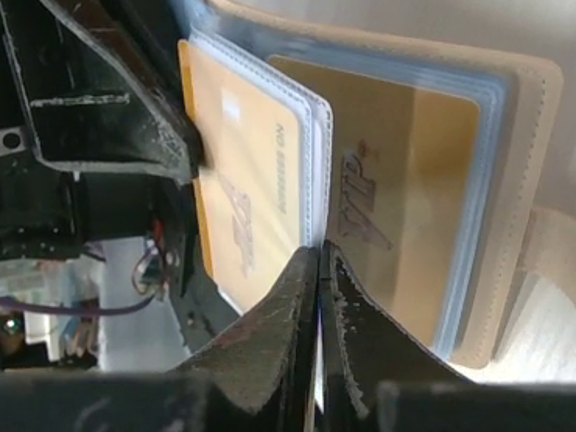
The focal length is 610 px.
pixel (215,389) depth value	35 mm
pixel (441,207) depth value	139 mm
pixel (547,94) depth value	126 mm
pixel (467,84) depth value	126 mm
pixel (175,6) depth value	202 mm
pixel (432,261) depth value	146 mm
